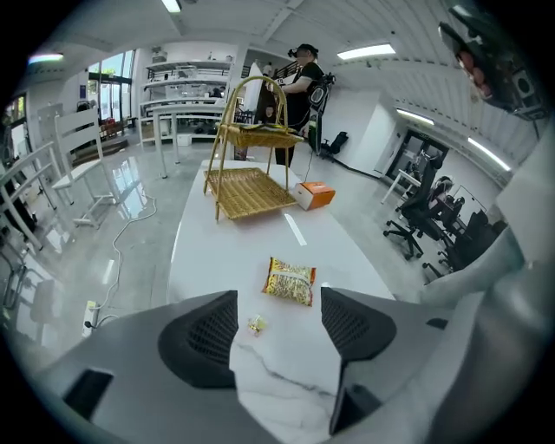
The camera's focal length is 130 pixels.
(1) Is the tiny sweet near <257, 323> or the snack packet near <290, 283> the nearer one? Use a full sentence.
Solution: For the tiny sweet near <257, 323> versus the snack packet near <290, 283>, closer to the camera is the tiny sweet.
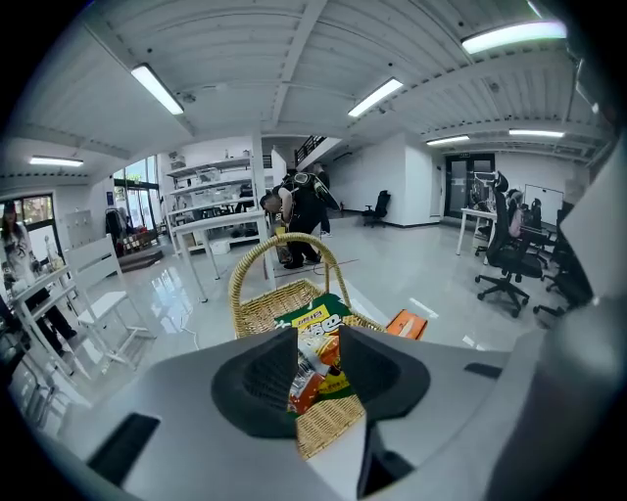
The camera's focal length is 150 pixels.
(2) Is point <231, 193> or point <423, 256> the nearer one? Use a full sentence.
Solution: For point <231, 193> versus point <423, 256>, closer to the camera is point <423, 256>.
